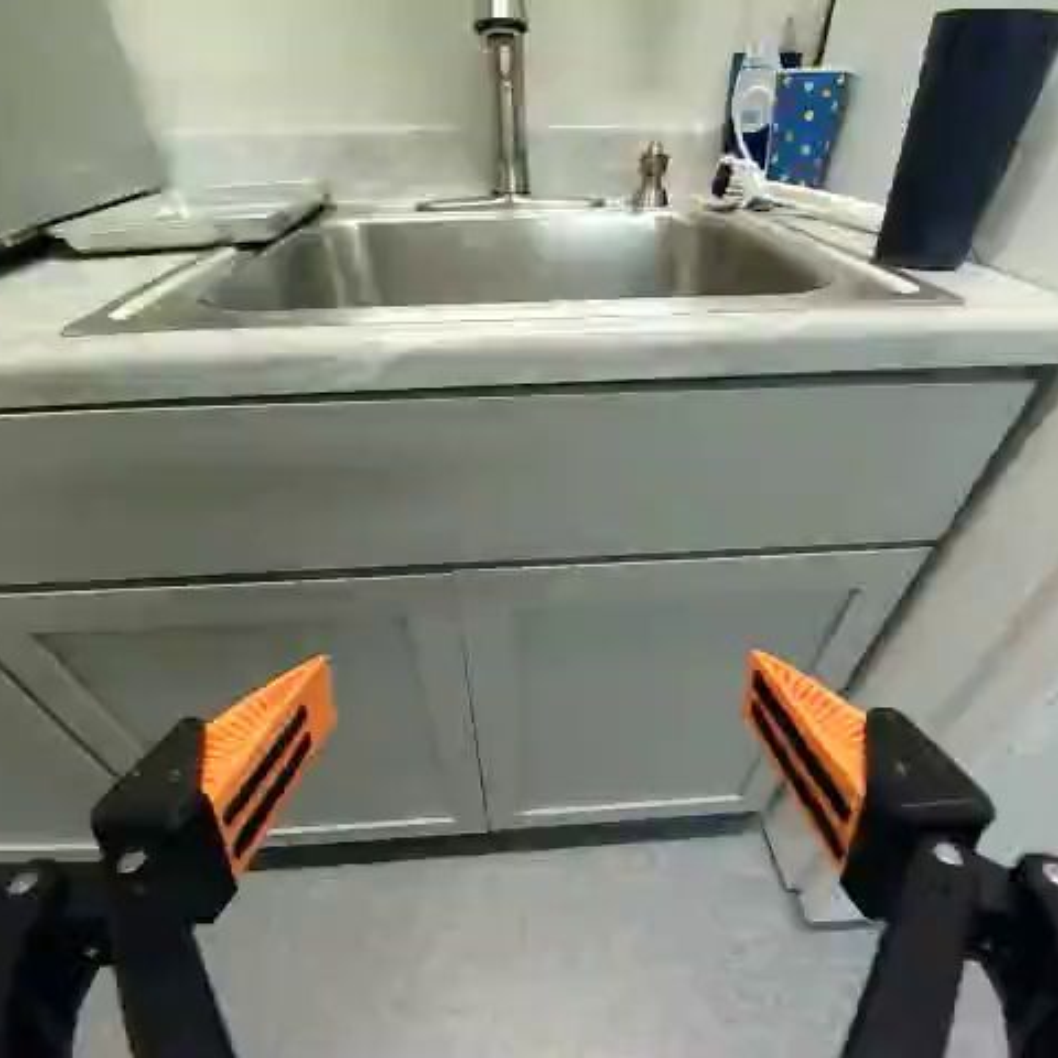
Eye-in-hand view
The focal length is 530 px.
Operator: If you stuck a marker halfway between the metal faucet and the tall dark blue cup, which side of the marker would the metal faucet be on, left or right?
Robot: Left.
Operator: Were the tall dark blue cup swapped with the metal faucet, would the tall dark blue cup move toward the left side of the frame?
Robot: Yes.
